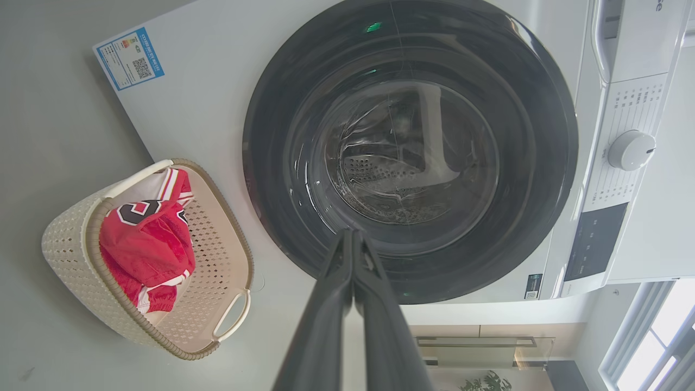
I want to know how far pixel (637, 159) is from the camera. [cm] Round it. About 37 centimeters
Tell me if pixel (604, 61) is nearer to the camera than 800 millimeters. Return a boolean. True
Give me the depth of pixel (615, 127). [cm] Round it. About 36 centimeters
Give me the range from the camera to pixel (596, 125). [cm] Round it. About 36 centimeters
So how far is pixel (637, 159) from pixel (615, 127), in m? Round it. About 0.06 meters
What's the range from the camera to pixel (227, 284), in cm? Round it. About 42 centimeters
